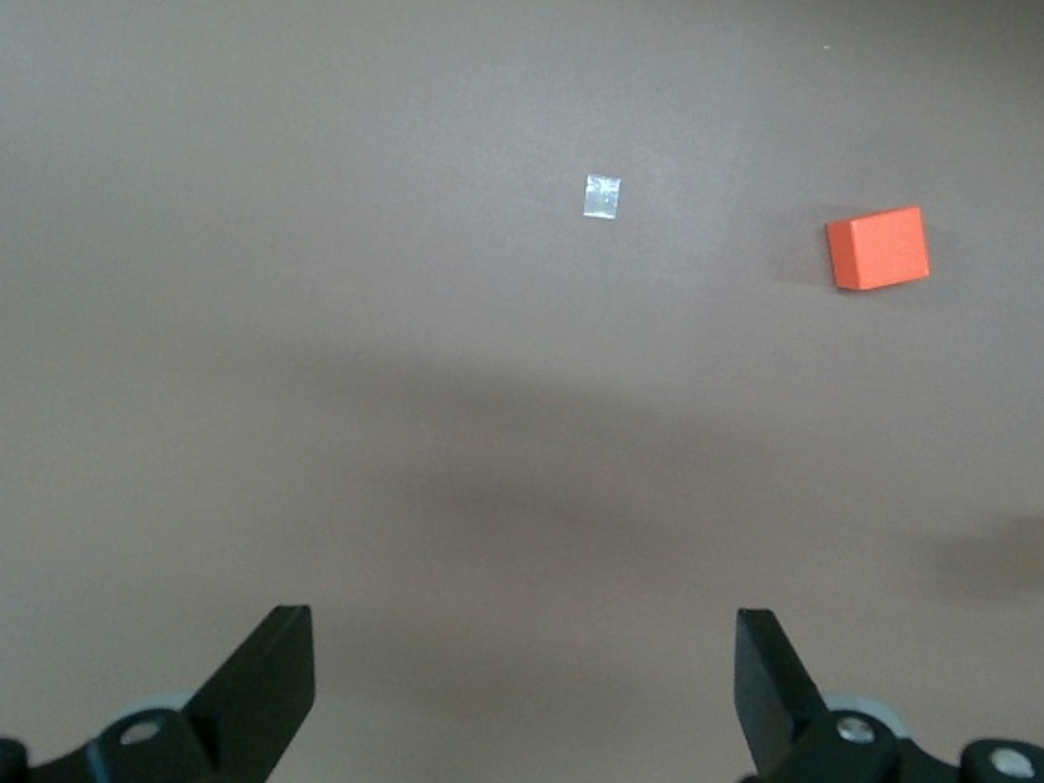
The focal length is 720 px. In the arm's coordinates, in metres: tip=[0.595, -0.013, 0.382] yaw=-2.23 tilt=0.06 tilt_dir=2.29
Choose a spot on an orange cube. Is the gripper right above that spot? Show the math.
Orange cube: pixel (881, 251)
Where the gripper would land: (564, 357)
Gap right in the image ≈ 0.220 m
Gap up in the image ≈ 0.077 m
Image right, in the arm's axes = (cos(yaw), sin(yaw)) = (cos(-2.23), sin(-2.23)) = (-0.612, -0.790)
Image up, in the arm's axes = (-sin(yaw), cos(yaw)) = (0.790, -0.612)
Move = gap right * image right + gap up * image up = 0.220 * (-0.612, -0.790) + 0.077 * (0.790, -0.612) = (-0.074, -0.221) m
Goal = tip + move = (0.595, -0.013) + (-0.074, -0.221) = (0.521, -0.234) m
Length of the move = sqrt((-0.074)^2 + (-0.221)^2) = 0.233 m
Lined up (within 0.02 m)? 0.233 >= 0.02, so no
